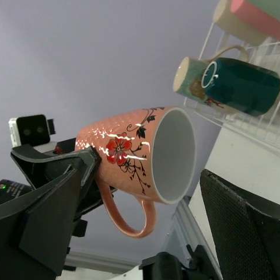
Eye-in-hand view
Prompt: How far must the end effector move forward until its tips are level with the cream floral mug located at 190,78?
Response: 29.4 cm

Prompt: What forward advance puts the fingertips level with the dark green mug located at 241,85?
Response: 22.5 cm

Prompt: Is the target, the dark green mug located at 241,85, left or right of where the fingers are?
Response: Right

Prompt: Do we move right or left to line up with the cream floral mug located at 190,78?
Response: Right

